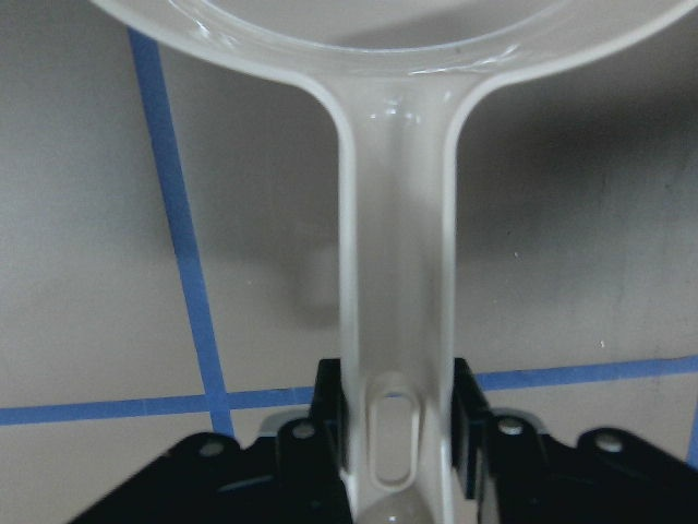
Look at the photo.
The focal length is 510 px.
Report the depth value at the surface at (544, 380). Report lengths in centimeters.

Its depth is about 24.2cm.

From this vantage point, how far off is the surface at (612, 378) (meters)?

Somewhere near 0.243m.

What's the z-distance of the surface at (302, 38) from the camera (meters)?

The depth is 0.183m.

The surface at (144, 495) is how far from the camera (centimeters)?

It's roughly 8.8cm from the lens.

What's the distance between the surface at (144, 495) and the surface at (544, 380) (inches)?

I'd say 7.8in.

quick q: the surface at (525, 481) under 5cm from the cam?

No

